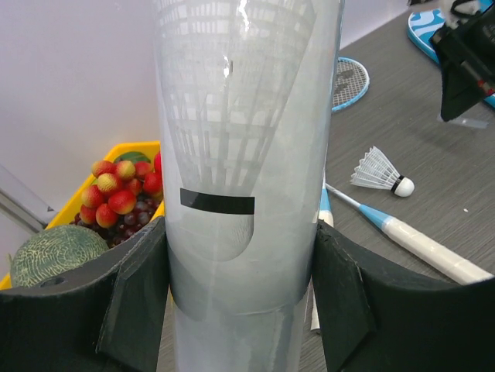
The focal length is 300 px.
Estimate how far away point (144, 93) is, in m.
0.66
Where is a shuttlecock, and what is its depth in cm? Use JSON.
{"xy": [375, 172], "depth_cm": 42.3}
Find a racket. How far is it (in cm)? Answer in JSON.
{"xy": [351, 77], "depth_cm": 65.6}
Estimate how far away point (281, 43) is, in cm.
8.1
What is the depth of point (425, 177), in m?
0.43
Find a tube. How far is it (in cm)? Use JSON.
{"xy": [244, 66], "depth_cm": 8.1}
